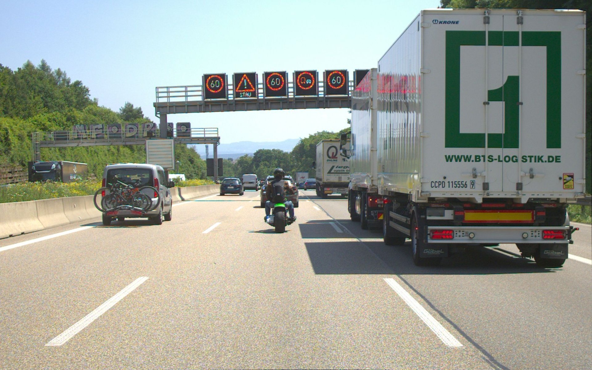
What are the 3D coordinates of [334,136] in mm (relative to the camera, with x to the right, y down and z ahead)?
(2664, -2991, 70328)

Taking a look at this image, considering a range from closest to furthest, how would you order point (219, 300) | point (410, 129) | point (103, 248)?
point (219, 300) → point (410, 129) → point (103, 248)

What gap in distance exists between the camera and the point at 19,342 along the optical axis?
9282 millimetres

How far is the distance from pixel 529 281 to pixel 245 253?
6421 mm

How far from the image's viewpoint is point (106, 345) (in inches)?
361

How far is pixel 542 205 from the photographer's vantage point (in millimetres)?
16215

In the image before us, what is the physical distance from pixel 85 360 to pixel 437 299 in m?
5.37

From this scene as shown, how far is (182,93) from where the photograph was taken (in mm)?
66694

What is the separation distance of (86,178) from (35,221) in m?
15.9

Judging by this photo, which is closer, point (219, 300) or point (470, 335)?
point (470, 335)

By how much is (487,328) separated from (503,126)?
5.97m

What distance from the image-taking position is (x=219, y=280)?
14.5 metres

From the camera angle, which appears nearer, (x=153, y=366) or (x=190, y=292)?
(x=153, y=366)

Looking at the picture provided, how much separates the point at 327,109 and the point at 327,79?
75.4 inches

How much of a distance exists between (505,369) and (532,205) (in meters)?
8.41

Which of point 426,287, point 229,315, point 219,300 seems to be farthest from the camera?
point 426,287

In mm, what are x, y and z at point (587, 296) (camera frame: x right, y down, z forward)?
(3563, 1389, 12842)

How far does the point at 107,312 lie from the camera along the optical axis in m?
11.3

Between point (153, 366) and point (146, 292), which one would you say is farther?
point (146, 292)

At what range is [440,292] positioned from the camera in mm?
13206

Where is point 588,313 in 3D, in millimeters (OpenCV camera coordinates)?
(3162, 1411, 11344)

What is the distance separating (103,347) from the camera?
9.00 meters

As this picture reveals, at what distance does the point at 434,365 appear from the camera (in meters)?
8.30
